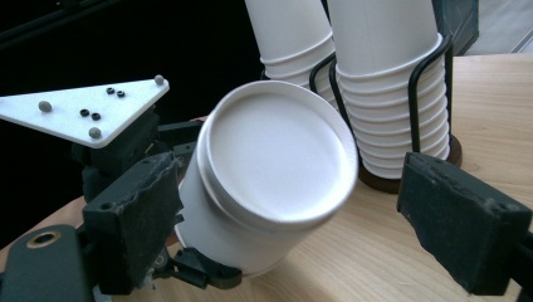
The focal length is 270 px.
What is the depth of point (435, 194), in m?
0.08
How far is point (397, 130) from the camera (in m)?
0.24
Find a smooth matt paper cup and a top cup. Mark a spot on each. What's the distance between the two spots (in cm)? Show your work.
Smooth matt paper cup: pixel (267, 185), depth ≈ 10.4 cm
Top cup: pixel (385, 34), depth ≈ 20.0 cm
Difference in the image plane ≈ 13.2 cm
Depth difference = 20.0 − 10.4 = 9.6 cm
Distance = √(difference in the image plane² + depth difference²) = √(13.2² + 9.6²) = 16.3 cm
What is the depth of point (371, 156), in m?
0.28
